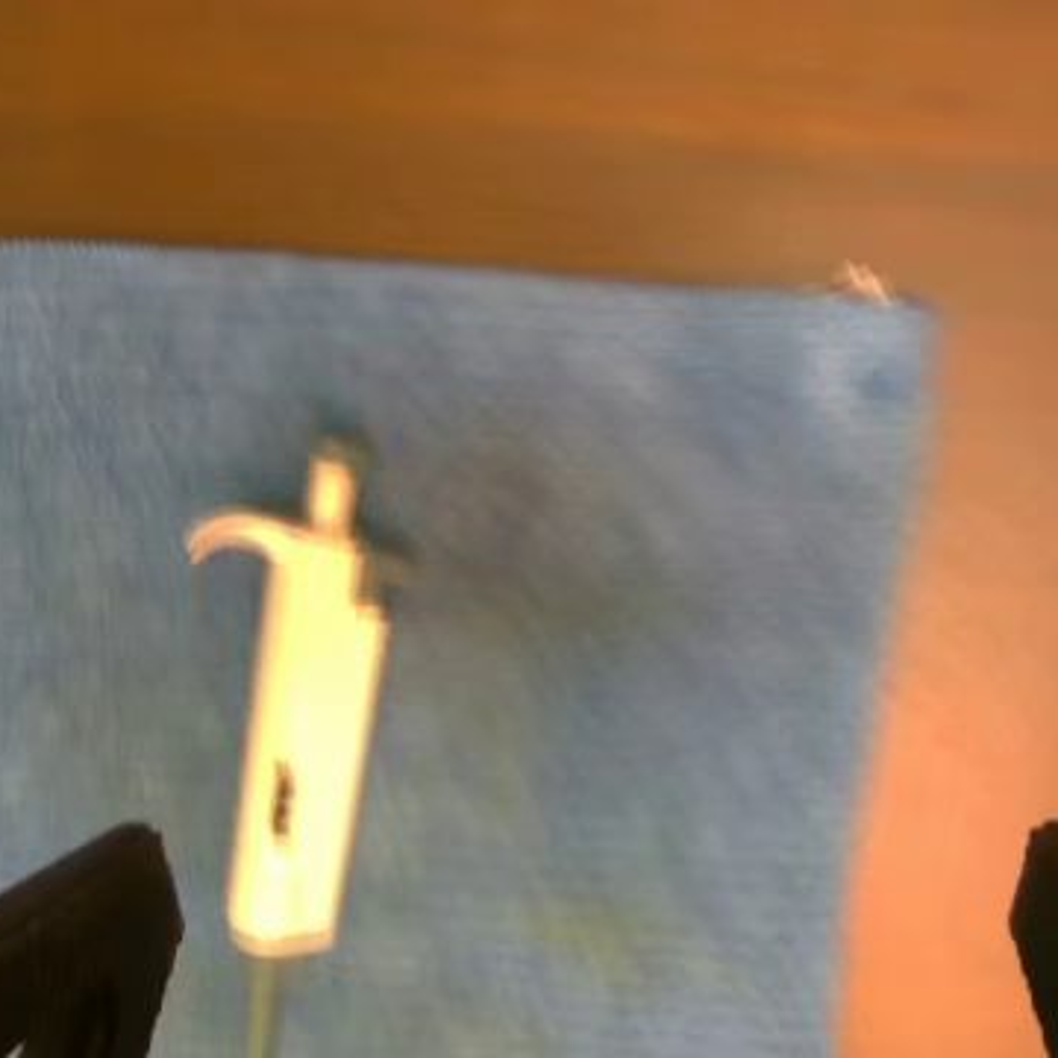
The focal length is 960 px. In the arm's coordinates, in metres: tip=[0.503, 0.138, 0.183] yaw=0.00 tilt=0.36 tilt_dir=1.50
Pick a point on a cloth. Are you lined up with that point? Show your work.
Cloth: at (621, 559)
Where the gripper would land: (594, 589)
Gap right in the image ≈ 0.008 m
Gap up in the image ≈ 0.009 m
Image right, in the arm's axes = (cos(yaw), sin(yaw)) = (cos(0.00), sin(0.00)) = (1.000, 0.000)
Image up, in the arm's axes = (-sin(yaw), cos(yaw)) = (0.000, 1.000)
Move = gap right × image right + gap up × image up = 0.008 × (1.000, 0.000) + 0.009 × (0.000, 1.000) = (0.008, 0.009) m
Goal = tip + move = (0.503, 0.138) + (0.008, 0.009) = (0.511, 0.147) m
Distance to move = √(0.008² + 0.009²) = 0.012 m
Lined up (within 0.02 m)? 0.012 < 0.02, so yes
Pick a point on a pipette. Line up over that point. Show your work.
Pipette: at (304, 747)
Where the gripper would land: (594, 589)
Gap right in the image ≈ -0.080 m
Gap up in the image ≈ -0.043 m
Image right, in the arm's axes = (cos(yaw), sin(yaw)) = (cos(0.00), sin(0.00)) = (1.000, 0.000)
Image up, in the arm's axes = (-sin(yaw), cos(yaw)) = (0.000, 1.000)
Move = gap right × image right + gap up × image up = -0.080 × (1.000, 0.000) + (-0.043) × (0.000, 1.000) = (-0.080, -0.043) m
Goal = tip + move = (0.503, 0.138) + (-0.080, -0.043) = (0.423, 0.095) m
Distance to move = √((-0.080)² + (-0.043)²) = 0.091 m
Lined up before moving (within 0.02 m)? 0.091 ≥ 0.02, so no
